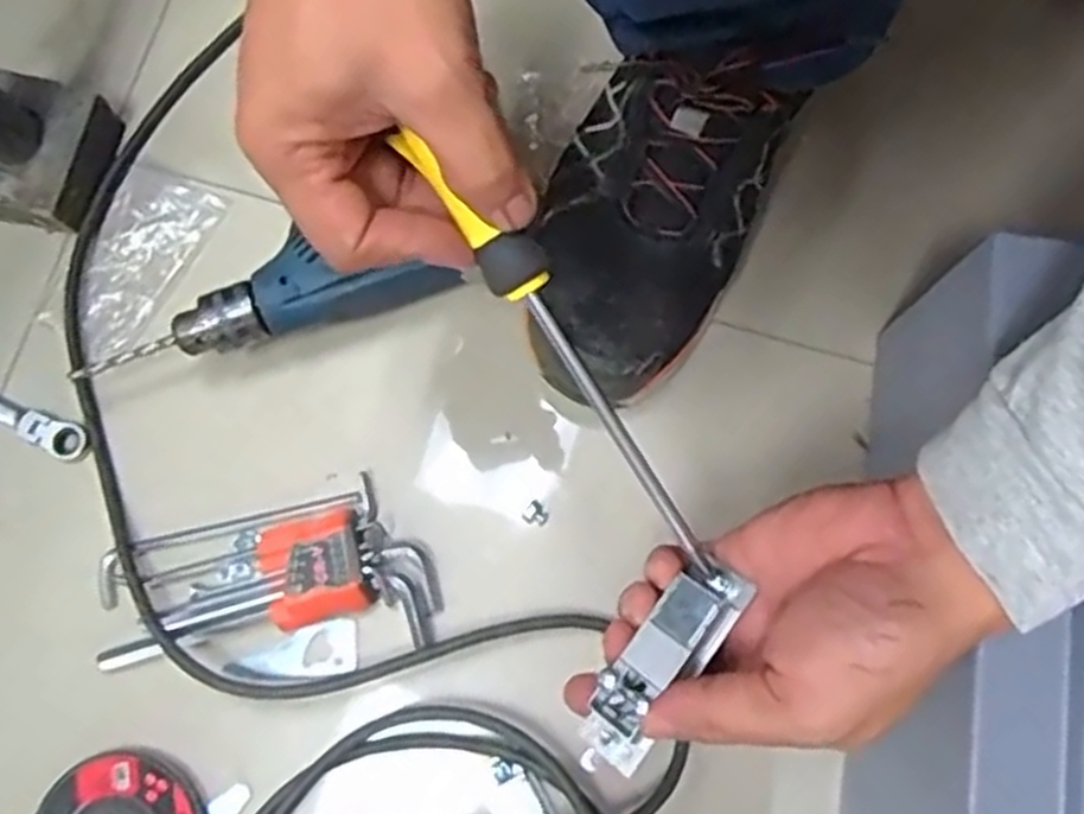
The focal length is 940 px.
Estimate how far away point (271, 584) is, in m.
0.473
